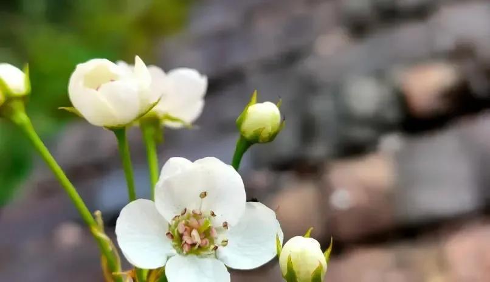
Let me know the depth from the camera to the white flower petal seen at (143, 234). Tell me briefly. 5.8 in or so.
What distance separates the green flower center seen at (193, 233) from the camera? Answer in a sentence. It's about 5.9 in away.
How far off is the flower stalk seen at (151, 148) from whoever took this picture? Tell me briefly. Around 6.5 in.
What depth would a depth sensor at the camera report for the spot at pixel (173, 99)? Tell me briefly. Around 6.8 in.
